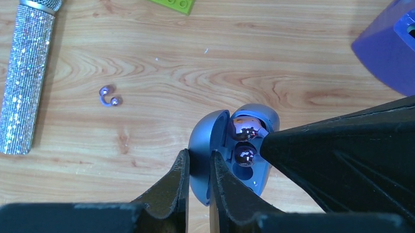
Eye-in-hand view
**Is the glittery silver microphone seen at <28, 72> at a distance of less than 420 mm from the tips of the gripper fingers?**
Yep.

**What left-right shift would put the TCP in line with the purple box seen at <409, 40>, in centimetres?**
19.0 cm to the right, approximately.

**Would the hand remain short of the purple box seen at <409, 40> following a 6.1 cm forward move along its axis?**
Yep.

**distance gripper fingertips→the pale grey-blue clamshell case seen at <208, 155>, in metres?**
About 0.019 m straight-line.

